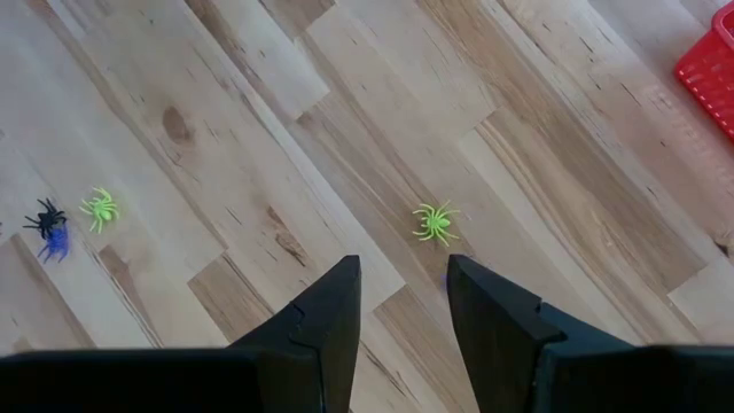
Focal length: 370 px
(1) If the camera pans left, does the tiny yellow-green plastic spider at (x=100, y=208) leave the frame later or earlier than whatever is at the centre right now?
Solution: later
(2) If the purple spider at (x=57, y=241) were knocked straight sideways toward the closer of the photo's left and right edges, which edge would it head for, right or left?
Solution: left
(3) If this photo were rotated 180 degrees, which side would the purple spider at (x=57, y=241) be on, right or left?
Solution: right
